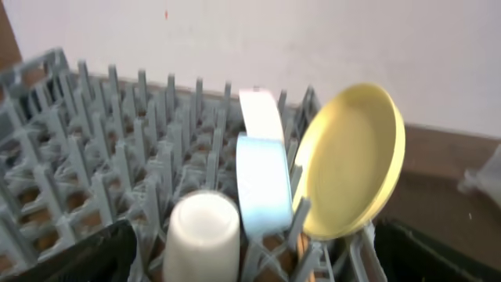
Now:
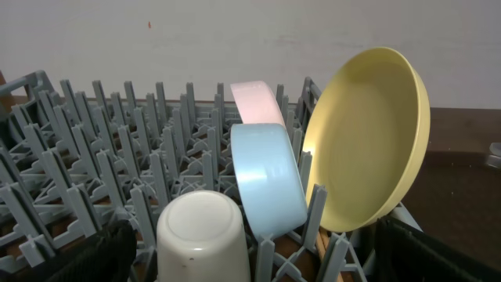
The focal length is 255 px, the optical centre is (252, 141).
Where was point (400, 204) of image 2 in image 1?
[370, 223]
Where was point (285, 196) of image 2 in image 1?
[276, 205]
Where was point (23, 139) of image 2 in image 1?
[39, 113]
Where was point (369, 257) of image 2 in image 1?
[340, 261]
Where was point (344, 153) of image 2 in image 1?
[332, 169]
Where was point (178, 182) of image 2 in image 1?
[181, 175]
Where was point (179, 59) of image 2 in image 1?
[191, 51]
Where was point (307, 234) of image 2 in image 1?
[290, 236]
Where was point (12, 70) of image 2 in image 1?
[27, 41]
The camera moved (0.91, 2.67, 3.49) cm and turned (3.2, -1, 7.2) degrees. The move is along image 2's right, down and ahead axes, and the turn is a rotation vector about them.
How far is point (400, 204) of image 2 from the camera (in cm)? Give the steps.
Same point in image 1: (370, 223)
Lens distortion: small
Without the rotation = (370, 223) rotated by (-3.2, 1, -7.2) degrees = (388, 223)
Shift in y = 223 - 204 = 19 px
Pixels from centre = 223 - 141 = 82 px
Depth = (focal length * move down - pixels from centre * move ahead) / shift = (255 * 2.67 - 82 * 3.49) / 19 = (680.85 - 286.18) / 19 = 394.67 / 19 = 20.8 cm
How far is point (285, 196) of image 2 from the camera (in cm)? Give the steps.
Same point in image 1: (276, 205)
Lens distortion: small
Without the rotation = (276, 205) rotated by (-3.2, 1, -7.2) degrees = (290, 217)
Shift in y = 217 - 196 = 21 px
Pixels from centre = 217 - 141 = 76 px
Depth = (focal length * move down - pixels from centre * move ahead) / shift = (255 * 2.67 - 76 * 3.49) / 21 = (680.85 - 265.24) / 21 = 415.61 / 21 = 19.8 cm
